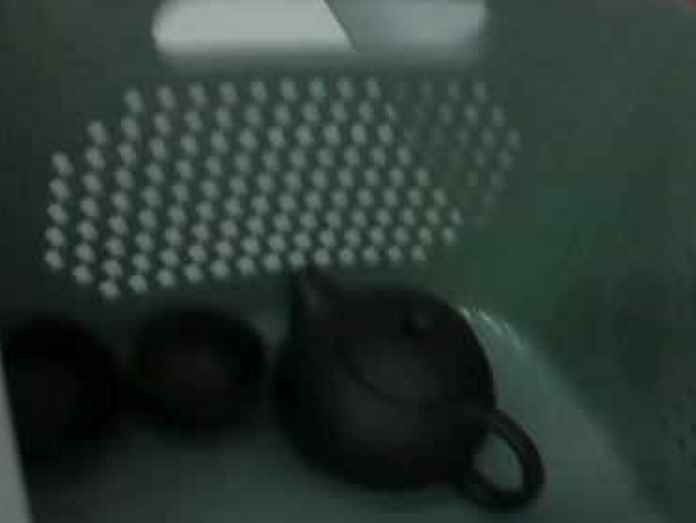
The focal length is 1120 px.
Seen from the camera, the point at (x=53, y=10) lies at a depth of 305 mm.
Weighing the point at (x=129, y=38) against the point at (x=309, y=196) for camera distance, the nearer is the point at (x=129, y=38).
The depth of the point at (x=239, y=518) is 384 mm.
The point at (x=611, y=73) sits 385 mm from the camera.
